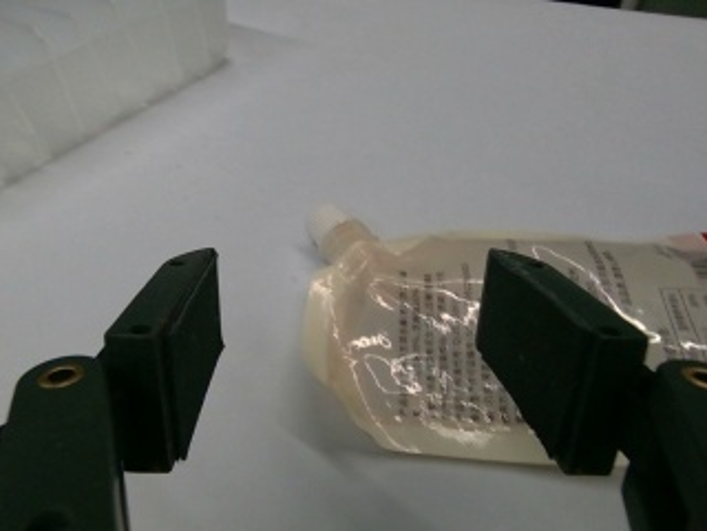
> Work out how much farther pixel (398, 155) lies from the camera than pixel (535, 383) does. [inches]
Roughly 6.5 inches
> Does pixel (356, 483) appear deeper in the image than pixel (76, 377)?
Yes
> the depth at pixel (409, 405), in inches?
Roughly 5.9 inches
